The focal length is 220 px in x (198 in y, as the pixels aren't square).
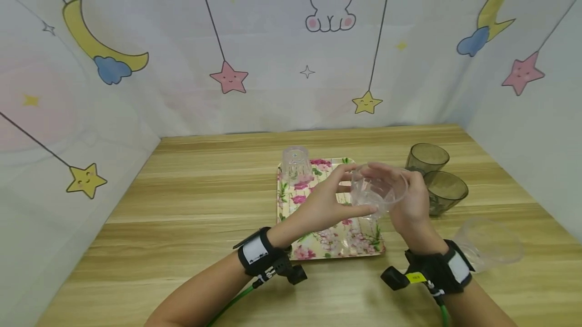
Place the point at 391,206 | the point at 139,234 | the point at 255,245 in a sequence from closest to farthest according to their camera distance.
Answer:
the point at 255,245, the point at 391,206, the point at 139,234

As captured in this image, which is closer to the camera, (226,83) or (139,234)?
(139,234)

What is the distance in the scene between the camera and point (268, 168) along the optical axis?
627mm

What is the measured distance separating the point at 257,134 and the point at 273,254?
53.4cm

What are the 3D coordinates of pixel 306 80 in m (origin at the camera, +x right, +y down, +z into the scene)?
(0.032, -0.265, 0.640)

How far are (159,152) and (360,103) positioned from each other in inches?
25.68

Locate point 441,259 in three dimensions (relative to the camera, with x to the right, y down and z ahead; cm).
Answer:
(19.4, 14.1, 29.5)

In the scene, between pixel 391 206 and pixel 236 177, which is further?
pixel 236 177

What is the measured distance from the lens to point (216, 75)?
614mm

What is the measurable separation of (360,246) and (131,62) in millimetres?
740

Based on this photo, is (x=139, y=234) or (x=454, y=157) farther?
(x=454, y=157)

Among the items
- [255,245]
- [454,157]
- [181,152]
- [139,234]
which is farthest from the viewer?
[181,152]

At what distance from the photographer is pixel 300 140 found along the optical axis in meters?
0.731

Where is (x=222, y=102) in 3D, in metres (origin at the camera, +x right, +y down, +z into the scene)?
(-0.222, -0.208, 0.685)

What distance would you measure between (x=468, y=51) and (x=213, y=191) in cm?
78.2

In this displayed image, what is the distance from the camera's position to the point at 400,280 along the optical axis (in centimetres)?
31.3

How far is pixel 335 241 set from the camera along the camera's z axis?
0.457 metres

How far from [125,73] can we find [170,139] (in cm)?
24.0

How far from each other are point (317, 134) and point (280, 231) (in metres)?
0.505

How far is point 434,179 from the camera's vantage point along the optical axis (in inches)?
19.91

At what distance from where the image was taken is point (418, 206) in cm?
31.0

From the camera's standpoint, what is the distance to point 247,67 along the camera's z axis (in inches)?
23.65

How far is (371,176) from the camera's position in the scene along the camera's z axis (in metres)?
0.394
